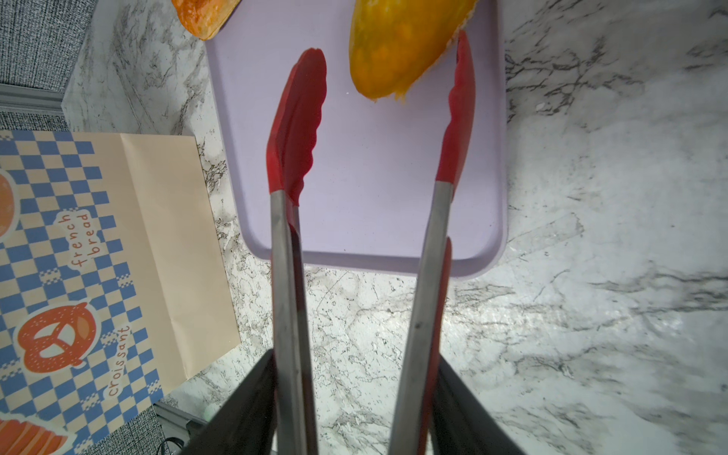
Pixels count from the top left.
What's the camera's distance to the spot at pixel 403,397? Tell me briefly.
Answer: I'd estimate 2.8 inches.
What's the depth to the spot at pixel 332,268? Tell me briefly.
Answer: It's roughly 9.2 inches from the lens.
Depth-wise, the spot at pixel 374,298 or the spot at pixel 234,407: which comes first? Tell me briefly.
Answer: That would be the spot at pixel 234,407.
